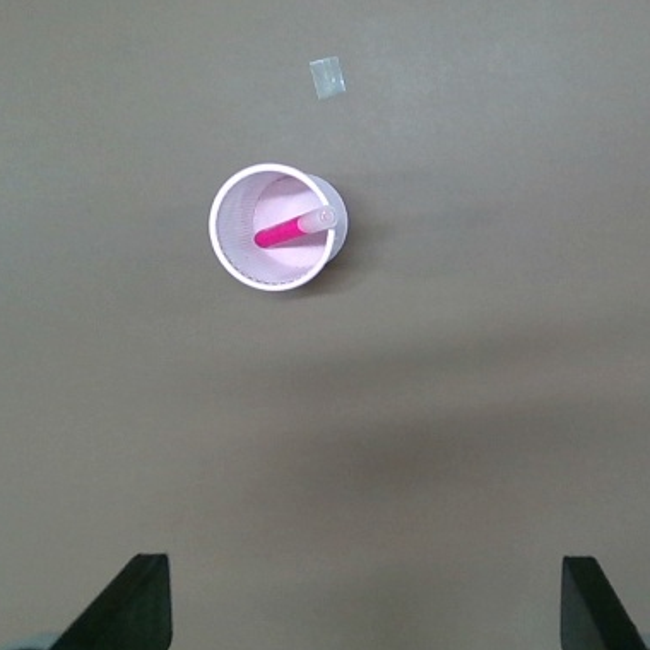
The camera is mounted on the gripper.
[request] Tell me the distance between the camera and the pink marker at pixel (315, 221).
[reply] Maybe 46.4 cm.
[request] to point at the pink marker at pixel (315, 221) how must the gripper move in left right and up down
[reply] 5.7 cm to the left and 10.3 cm up to line up with the pink marker at pixel (315, 221).
